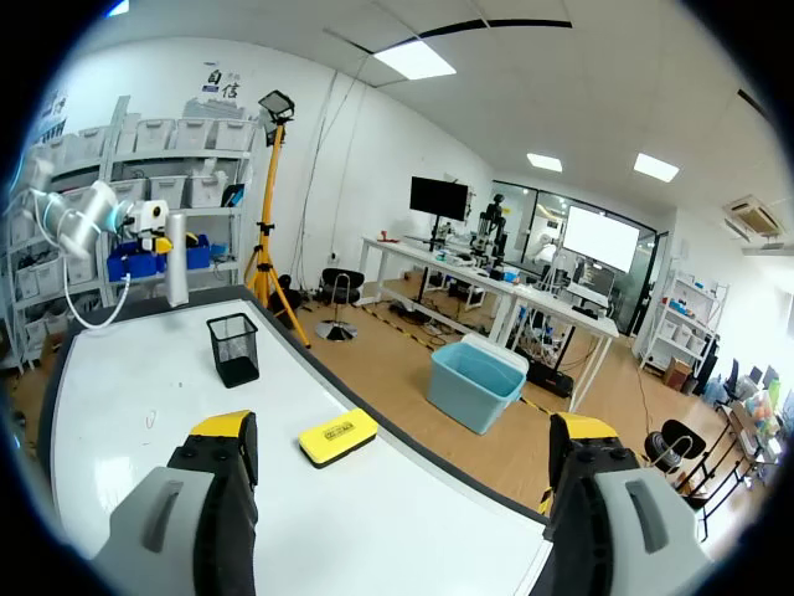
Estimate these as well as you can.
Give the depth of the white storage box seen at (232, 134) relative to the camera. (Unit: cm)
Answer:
About 125.2 centimeters
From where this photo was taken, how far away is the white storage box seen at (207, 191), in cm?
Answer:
About 132.6 centimeters
